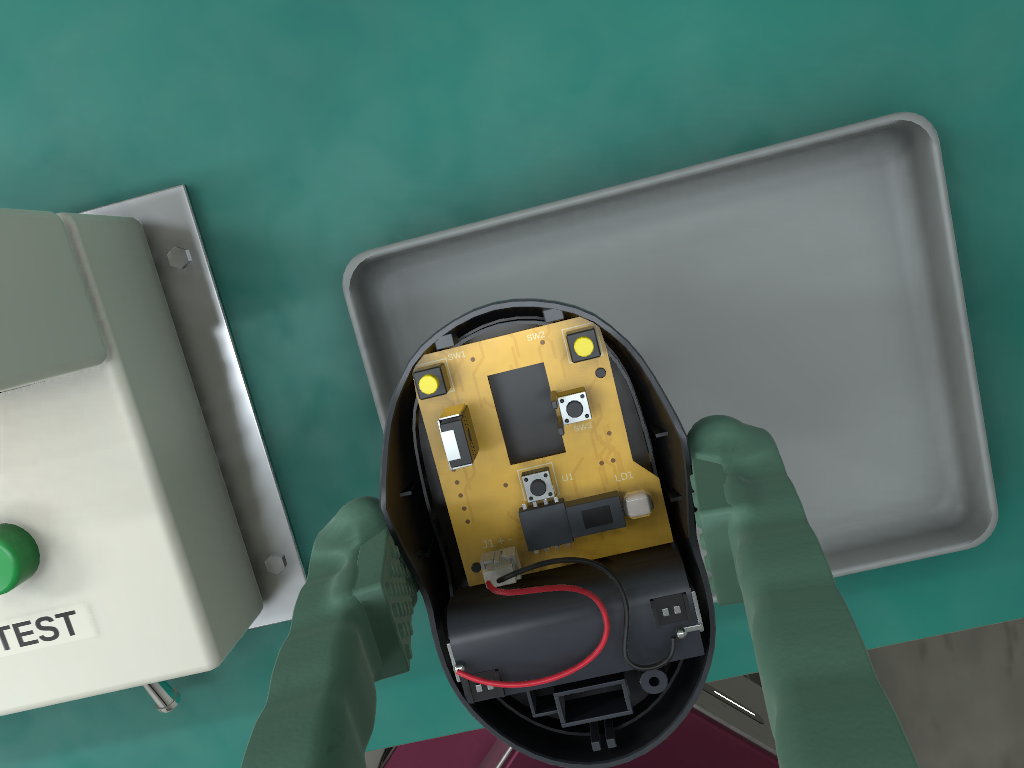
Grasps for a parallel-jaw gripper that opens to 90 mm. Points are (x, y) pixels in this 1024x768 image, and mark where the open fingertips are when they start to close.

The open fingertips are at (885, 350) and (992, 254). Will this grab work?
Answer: No

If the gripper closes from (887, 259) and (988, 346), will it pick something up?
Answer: No

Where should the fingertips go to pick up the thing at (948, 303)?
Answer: [[612, 155], [629, 231]]

